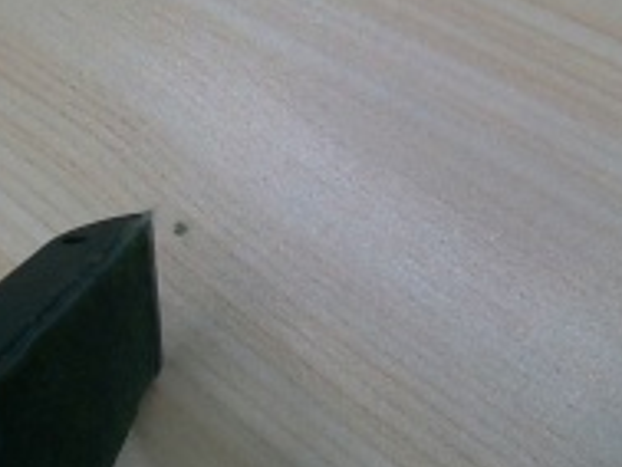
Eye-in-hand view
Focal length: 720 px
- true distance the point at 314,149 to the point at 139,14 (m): 0.045
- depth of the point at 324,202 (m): 0.115
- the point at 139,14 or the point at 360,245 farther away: point at 139,14
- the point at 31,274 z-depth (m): 0.074
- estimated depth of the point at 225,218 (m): 0.115
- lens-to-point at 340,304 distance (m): 0.107
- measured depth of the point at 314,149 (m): 0.119
